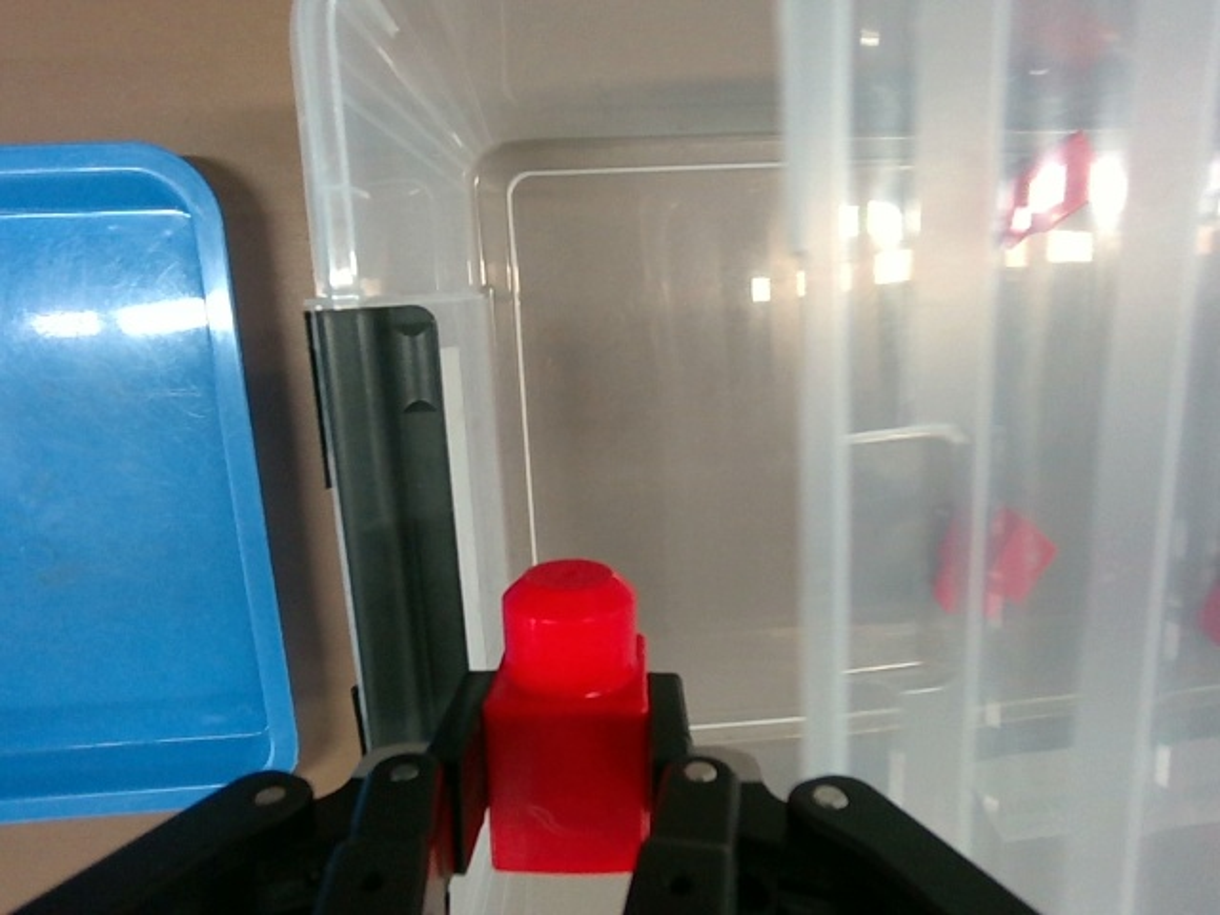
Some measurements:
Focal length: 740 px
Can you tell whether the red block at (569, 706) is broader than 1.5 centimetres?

yes

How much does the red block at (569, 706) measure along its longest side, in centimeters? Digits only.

5.9

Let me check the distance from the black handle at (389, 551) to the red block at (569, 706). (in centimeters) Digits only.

10.4

